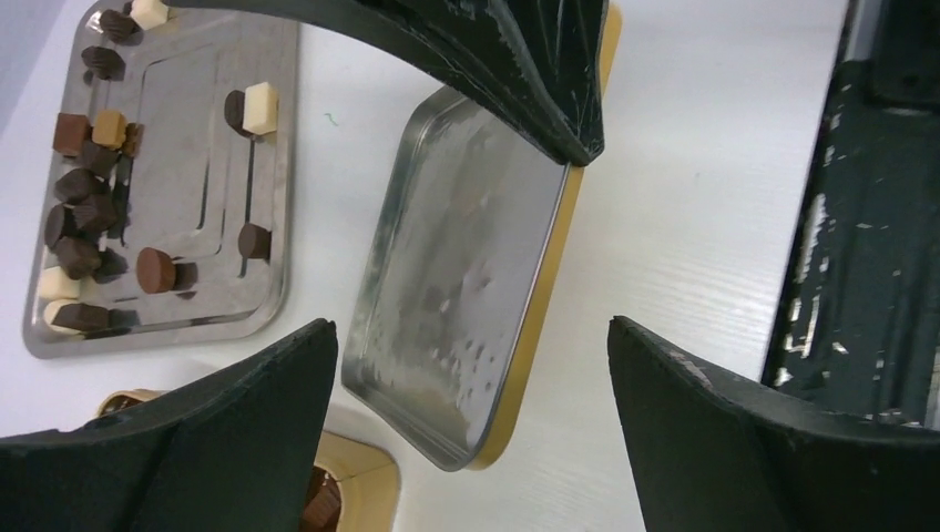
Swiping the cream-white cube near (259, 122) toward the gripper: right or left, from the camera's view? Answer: right
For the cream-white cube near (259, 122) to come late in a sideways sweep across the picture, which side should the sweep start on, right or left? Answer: right
